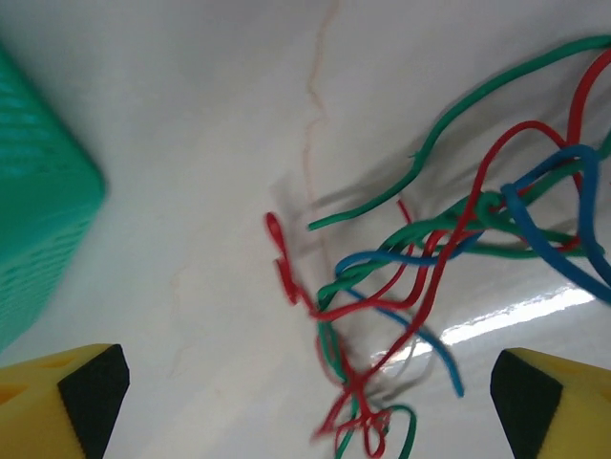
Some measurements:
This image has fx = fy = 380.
up/down in my cam frame to face the teal basket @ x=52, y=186
Answer: up
which way to nudge the arm for the teal basket, left or right
Answer: left
After a 5.6 cm push forward along its pointing axis, is the end effector still shy of the teal basket?
Answer: yes
